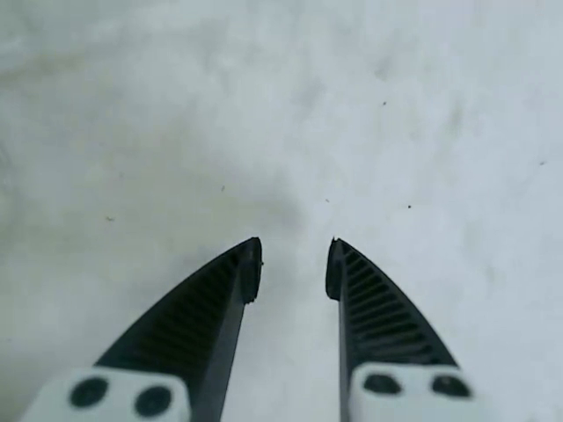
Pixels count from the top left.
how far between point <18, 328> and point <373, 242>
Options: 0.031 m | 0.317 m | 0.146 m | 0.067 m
0.146 m
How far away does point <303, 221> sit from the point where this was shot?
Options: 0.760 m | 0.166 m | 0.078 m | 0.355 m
0.166 m
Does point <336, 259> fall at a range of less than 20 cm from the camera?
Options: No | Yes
Yes
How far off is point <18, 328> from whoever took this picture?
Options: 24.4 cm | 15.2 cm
15.2 cm
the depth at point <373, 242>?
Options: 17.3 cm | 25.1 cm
17.3 cm
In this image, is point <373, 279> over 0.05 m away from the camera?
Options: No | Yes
Yes
